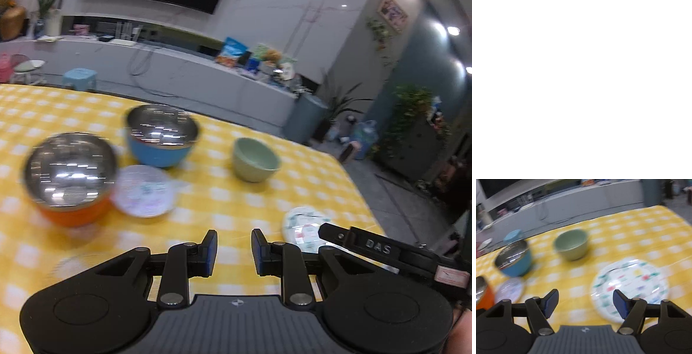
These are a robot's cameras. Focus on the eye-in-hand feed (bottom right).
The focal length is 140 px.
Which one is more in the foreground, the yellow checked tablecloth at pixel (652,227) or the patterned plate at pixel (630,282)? The nearer one is the patterned plate.
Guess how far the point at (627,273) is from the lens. I'd say 27.7 cm.
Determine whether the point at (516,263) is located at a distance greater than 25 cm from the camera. Yes.
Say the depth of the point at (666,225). Estimated at 37.1 cm.
